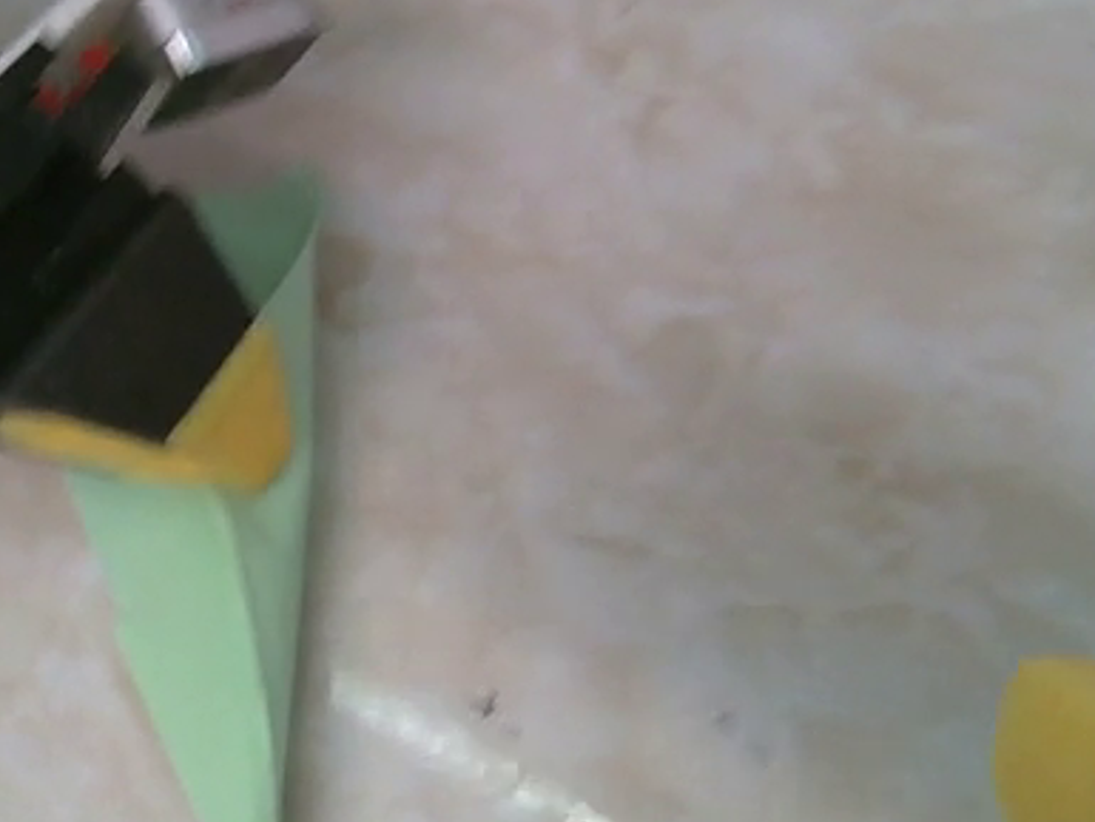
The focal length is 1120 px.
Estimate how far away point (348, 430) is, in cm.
28.8
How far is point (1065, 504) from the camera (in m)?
0.257
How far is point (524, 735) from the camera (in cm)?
25.0
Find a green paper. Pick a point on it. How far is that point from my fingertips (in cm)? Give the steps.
Where the fingertips would meet: at (458, 713), depth ≈ 9.3 cm
Green paper: at (200, 561), depth ≈ 27.8 cm
Ahead = object depth - fingertip depth = 27.8 - 9.3 = 18.5 cm
Right of the fingertips ≈ -6.3 cm
Down from the fingertips ≈ 3.2 cm
Distance = √(ahead² + right² + down²) = √(18.5² + (-6.3)² + 3.2²) = 19.8 cm
